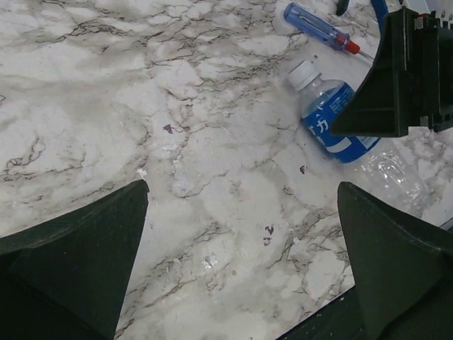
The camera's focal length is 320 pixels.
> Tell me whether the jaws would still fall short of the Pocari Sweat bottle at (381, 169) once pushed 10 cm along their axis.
Yes
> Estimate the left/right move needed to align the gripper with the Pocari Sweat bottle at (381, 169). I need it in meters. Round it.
I'd say 0.17 m right.
